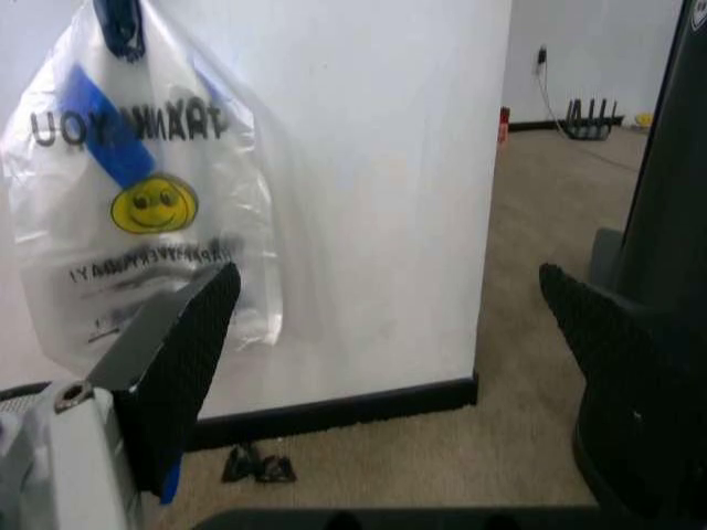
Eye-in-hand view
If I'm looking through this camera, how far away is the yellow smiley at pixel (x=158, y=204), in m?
0.496 meters

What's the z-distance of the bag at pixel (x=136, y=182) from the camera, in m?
0.474 meters

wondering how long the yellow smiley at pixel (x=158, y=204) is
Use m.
0.104 meters

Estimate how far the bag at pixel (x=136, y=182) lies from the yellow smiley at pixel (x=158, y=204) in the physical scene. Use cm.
3.4 centimeters

